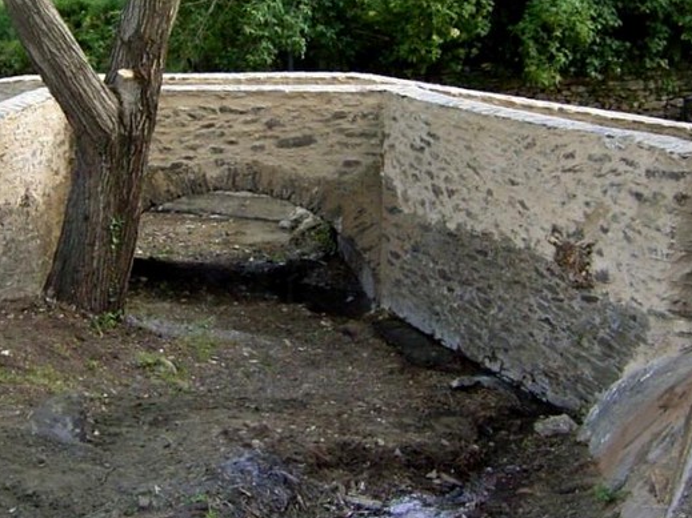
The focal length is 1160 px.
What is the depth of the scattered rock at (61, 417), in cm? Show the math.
Edges: (29, 421), (87, 421)
Real span ~ 30.0 cm
Span in the image = 87 - 29 = 58 px
Depth = focal length * real span / span in the image = 1160 * 30.0 / 58 = 600.0 cm
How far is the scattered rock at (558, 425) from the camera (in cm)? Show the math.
Edges: (533, 429), (577, 424)
Real span ~ 25.9 cm
Span in the image = sqrt((577 - 533)**2 + (429 - 424)**2) = 44 px
Depth = focal length * real span / span in the image = 1160 * 25.9 / 44 = 682.8 cm
